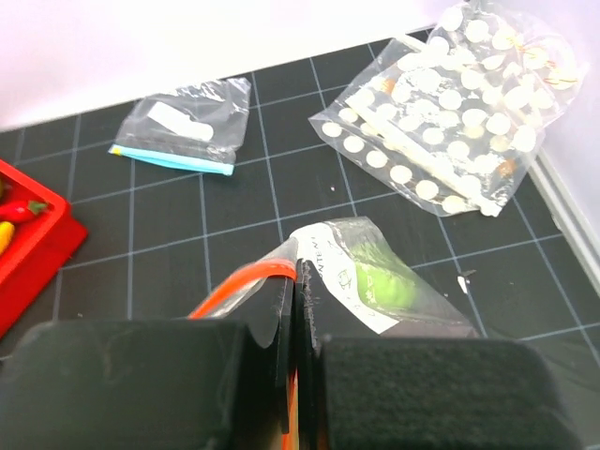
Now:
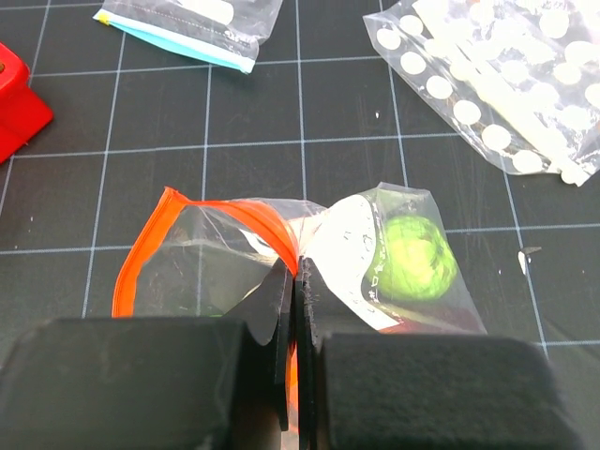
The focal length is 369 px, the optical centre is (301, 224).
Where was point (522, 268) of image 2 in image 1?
[463, 289]
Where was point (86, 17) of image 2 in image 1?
[103, 152]
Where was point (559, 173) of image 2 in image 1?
[478, 209]
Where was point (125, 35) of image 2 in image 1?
[133, 161]
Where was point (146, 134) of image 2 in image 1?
[159, 234]
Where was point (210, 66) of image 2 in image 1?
[200, 173]
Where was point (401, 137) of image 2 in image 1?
[354, 202]
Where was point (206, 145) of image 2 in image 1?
[206, 235]
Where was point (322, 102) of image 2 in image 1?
[289, 186]
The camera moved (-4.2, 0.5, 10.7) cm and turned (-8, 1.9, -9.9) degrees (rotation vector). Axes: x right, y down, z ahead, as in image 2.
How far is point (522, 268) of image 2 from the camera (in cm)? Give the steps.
Same point in image 1: (463, 289)
Lens distortion: small
Corrected for the turn = (463, 289) rotated by (8, -1.9, 9.9) degrees = (437, 261)
Shift in x = 437 - 522 = -85 px
Pixels from centre = 437 - 301 = 136 px
Depth = (focal length * move right - pixels from centre * move ahead) / shift = (369 * (-4.2) - 136 * 10.7) / (-85) = (-1549.8 - 1455.2) / (-85) = -3005 / (-85) = 35.4 cm
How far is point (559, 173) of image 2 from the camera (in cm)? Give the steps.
Same point in image 1: (478, 209)
Lens distortion: small
Corrected for the turn = (478, 209) rotated by (8, -1.9, 9.9) degrees = (469, 187)
Shift in x = 469 - 559 = -90 px
Pixels from centre = 469 - 301 = 168 px
Depth = (focal length * move right - pixels from centre * move ahead) / shift = (369 * (-4.2) - 168 * 10.7) / (-90) = (-1549.8 - 1797.6) / (-90) = -3347.4 / (-90) = 37.2 cm
